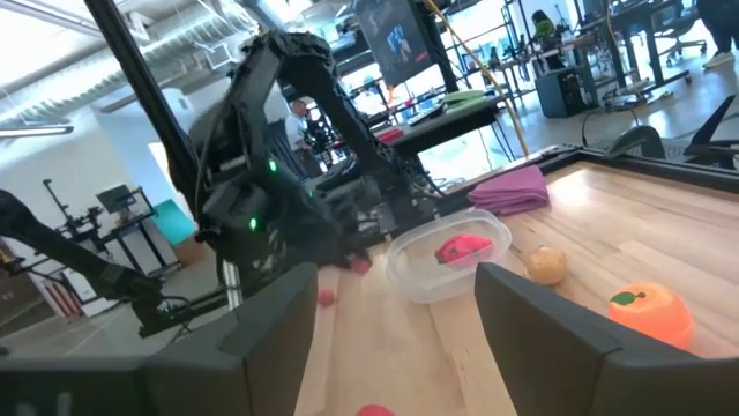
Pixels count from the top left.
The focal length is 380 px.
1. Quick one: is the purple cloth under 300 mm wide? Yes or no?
Yes
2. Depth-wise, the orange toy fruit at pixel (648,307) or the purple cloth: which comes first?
The orange toy fruit
